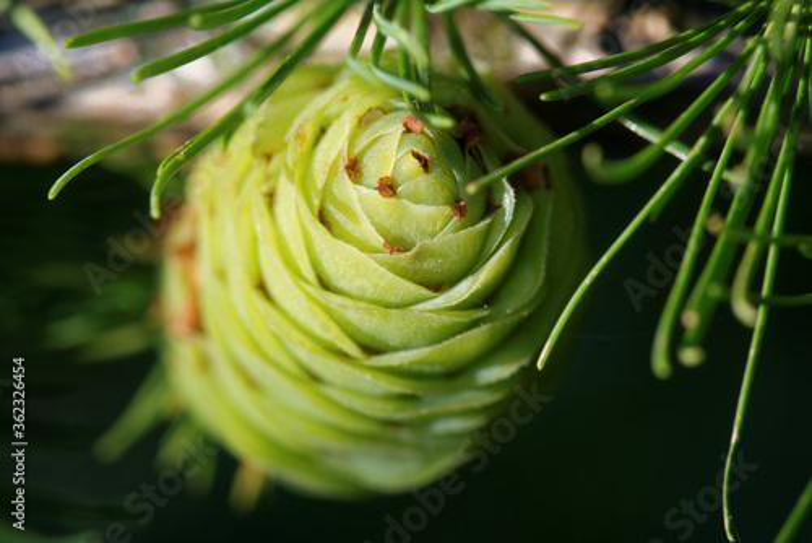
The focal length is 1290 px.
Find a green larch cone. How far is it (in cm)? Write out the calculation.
Pixel: (364, 282)
Opposite edges: (221, 441), (520, 106)
Apparent size = √((520 - 221)² + (441 - 106)²) = 449 px
Physical size ≈ 2.4 cm
Depth = focal length × physical size / apparent size = 1290 × 2.4 / 449 = 6.9 cm
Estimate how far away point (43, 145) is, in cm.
9.1
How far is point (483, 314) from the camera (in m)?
0.067
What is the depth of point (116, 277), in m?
0.094
